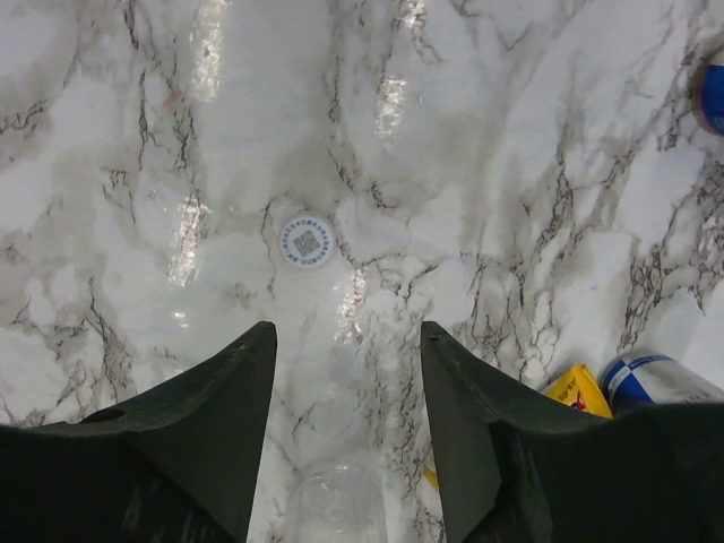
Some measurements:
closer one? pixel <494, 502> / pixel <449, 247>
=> It looks like pixel <494, 502> is nearer.
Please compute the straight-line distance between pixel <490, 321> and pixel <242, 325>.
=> My estimate is 146 mm.
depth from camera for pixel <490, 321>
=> Maybe 266 mm.
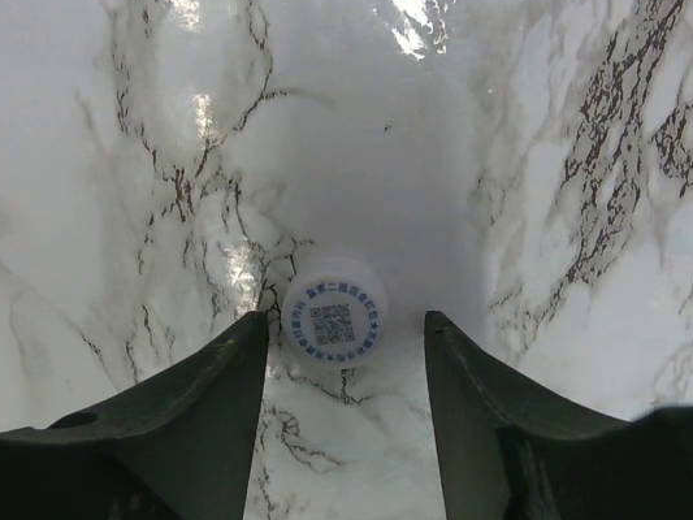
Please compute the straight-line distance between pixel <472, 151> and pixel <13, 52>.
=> My estimate is 124 mm.
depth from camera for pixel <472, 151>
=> Maybe 136 mm.
